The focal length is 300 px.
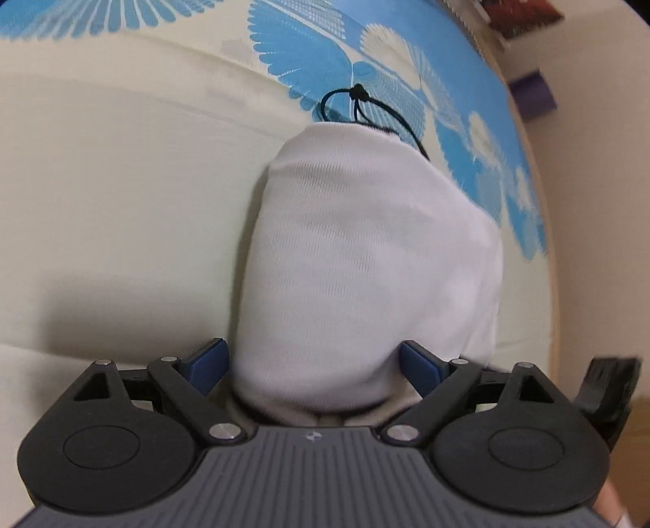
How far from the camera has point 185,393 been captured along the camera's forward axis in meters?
0.073

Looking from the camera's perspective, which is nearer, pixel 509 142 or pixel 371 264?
pixel 371 264

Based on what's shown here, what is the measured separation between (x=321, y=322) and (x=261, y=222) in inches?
2.16

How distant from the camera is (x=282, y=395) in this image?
0.123 metres

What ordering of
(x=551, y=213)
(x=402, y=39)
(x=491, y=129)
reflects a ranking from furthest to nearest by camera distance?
(x=551, y=213)
(x=491, y=129)
(x=402, y=39)

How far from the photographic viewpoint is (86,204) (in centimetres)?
10.0

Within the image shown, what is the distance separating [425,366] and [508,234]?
1.516 ft

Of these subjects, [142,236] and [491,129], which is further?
[491,129]

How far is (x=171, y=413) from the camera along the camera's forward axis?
0.070 metres

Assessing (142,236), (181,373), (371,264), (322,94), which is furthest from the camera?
(322,94)

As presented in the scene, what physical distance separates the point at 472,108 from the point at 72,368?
67.5 centimetres

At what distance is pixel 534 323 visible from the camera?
0.527 m

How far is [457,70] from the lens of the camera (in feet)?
1.623

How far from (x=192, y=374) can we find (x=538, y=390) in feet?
0.385

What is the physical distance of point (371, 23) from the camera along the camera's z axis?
29.8 centimetres

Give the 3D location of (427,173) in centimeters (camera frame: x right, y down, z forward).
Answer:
(6.3, -5.7, 15.9)

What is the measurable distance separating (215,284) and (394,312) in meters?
0.085

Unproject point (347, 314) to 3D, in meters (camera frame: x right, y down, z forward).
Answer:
(0.013, 0.019, 0.132)

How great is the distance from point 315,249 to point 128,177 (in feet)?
0.308

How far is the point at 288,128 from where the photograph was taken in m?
0.177

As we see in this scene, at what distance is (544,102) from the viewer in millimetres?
882

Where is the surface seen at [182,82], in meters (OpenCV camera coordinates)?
(-0.076, -0.107, 0.133)

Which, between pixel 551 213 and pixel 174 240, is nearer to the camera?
pixel 174 240
